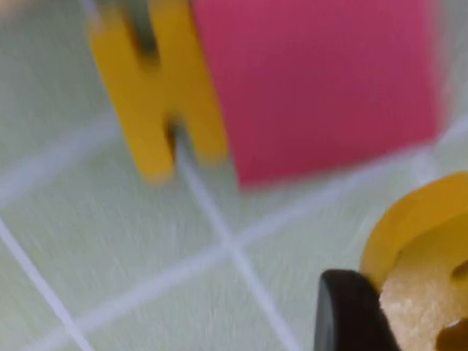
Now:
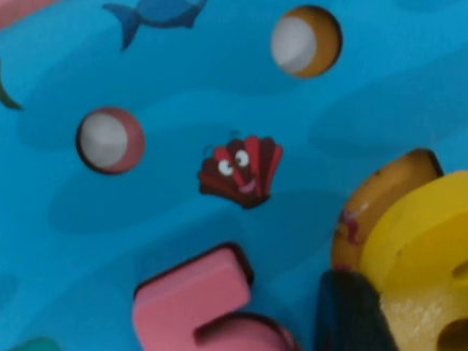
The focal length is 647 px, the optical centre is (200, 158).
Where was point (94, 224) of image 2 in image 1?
out of view
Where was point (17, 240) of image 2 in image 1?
out of view
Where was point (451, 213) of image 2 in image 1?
moved
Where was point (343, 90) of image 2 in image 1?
out of view
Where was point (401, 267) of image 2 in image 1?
moved
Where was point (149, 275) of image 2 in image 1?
out of view
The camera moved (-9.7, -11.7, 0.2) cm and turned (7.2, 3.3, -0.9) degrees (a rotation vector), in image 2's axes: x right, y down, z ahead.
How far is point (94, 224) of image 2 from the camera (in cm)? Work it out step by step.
In image 1: out of view, so can't triangulate
Estimated depth ≈ 12.3 cm
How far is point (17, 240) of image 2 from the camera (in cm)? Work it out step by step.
In image 1: out of view, so can't triangulate
Estimated depth ≈ 12.3 cm
